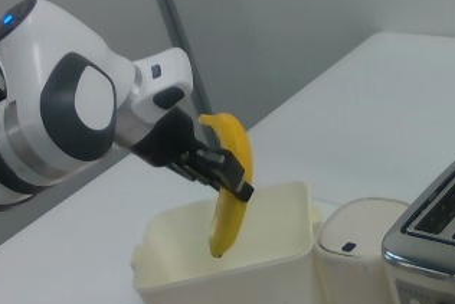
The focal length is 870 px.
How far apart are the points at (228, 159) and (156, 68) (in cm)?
13.3
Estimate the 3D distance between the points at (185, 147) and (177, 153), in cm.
1.1
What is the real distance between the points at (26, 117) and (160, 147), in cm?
18.6
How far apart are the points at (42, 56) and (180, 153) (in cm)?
20.5
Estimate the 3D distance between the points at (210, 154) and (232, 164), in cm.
2.9
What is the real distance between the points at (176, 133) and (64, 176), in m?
0.16
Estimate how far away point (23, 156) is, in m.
0.84
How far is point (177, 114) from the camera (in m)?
1.00
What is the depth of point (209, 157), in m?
1.01
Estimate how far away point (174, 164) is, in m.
1.05
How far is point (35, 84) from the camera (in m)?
0.83
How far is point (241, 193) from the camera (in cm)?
108.7
